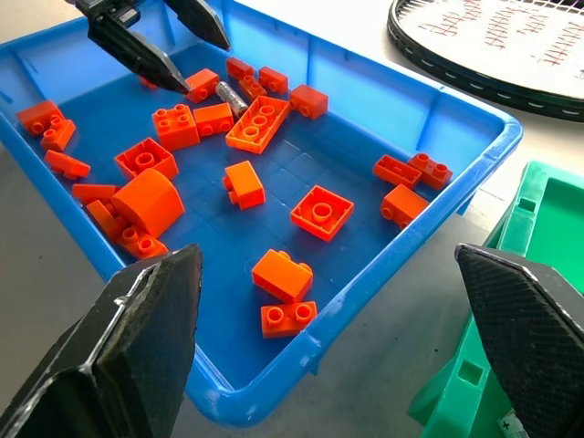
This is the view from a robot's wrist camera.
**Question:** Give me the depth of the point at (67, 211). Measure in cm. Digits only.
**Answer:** 18.4

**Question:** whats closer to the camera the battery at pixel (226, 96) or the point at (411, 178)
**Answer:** point at (411, 178)

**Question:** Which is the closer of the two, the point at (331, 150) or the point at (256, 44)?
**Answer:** point at (331, 150)

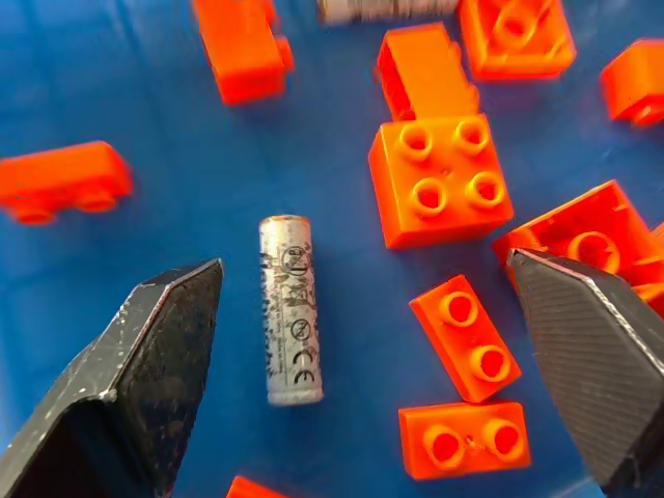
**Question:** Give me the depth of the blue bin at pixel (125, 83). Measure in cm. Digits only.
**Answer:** 12.6

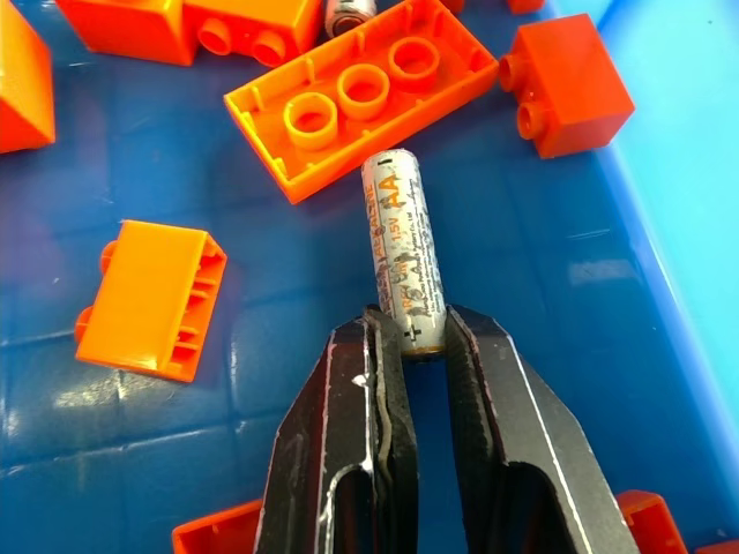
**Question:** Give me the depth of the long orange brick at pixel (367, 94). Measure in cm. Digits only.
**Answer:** 11.7

